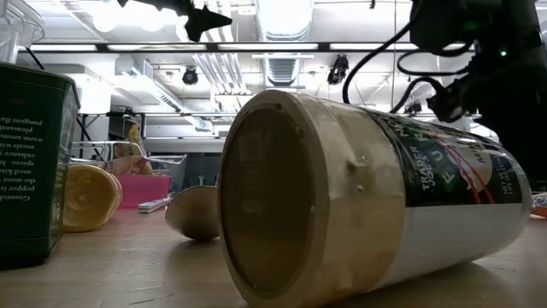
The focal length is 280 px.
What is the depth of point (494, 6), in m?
0.27
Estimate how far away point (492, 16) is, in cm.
27.7
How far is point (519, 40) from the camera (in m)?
0.28
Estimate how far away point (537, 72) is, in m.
0.22
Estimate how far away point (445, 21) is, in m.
0.27
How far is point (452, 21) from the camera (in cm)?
26.9
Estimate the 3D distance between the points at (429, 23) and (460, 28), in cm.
2.9
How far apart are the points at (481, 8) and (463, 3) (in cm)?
2.3
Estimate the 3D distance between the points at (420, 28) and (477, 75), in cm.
8.4
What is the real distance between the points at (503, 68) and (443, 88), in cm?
5.6
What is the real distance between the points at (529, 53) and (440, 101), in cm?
8.6
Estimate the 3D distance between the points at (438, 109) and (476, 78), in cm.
5.0
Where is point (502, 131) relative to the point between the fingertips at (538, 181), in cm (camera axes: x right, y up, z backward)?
-5.1, 5.1, 1.7
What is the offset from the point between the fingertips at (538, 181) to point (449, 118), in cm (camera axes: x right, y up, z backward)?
-5.2, 7.4, -6.5
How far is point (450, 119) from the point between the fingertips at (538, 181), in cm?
11.1
